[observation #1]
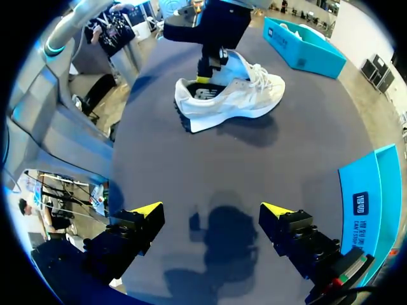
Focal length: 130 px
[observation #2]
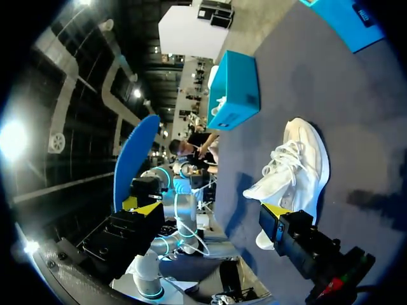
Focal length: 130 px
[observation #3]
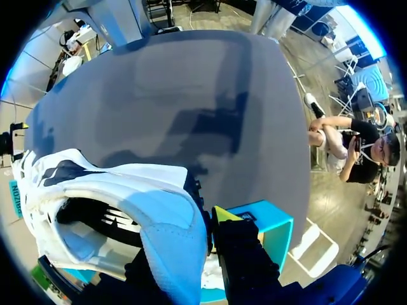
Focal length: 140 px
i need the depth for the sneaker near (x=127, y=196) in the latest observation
62 millimetres
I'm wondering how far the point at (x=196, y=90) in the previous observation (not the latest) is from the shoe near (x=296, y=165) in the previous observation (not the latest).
7370 millimetres
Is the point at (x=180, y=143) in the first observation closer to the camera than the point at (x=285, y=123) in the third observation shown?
Yep
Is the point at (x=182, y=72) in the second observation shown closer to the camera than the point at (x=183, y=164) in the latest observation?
Nope
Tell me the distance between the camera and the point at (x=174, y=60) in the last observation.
343 millimetres
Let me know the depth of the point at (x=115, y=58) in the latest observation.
320 millimetres
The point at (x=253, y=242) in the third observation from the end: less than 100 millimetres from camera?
Nope
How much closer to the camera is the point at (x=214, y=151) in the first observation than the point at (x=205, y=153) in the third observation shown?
64 millimetres
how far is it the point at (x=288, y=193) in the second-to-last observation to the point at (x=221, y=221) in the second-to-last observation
757 millimetres
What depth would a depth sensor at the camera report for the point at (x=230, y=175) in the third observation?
369 millimetres
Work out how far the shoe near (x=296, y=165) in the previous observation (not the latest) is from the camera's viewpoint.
201 millimetres
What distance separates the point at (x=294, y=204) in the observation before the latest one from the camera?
185 millimetres
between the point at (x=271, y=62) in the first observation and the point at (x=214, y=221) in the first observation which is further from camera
The point at (x=271, y=62) in the first observation
